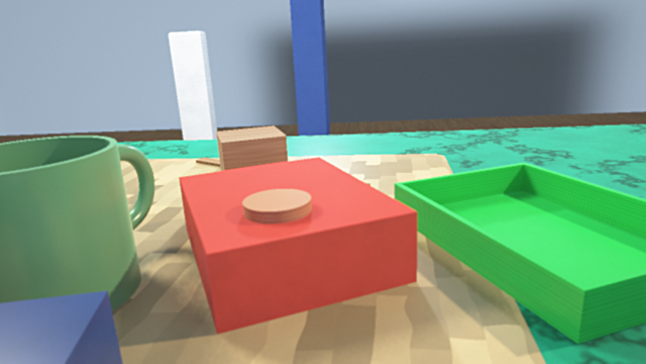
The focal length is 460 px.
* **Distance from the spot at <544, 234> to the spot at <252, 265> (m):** 0.18
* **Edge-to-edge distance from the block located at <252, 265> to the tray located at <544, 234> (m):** 0.03
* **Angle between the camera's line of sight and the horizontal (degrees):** 17
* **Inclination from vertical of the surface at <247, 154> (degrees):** 0
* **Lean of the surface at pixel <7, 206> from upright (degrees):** 0
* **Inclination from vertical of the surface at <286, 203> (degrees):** 90
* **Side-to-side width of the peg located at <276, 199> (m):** 0.03
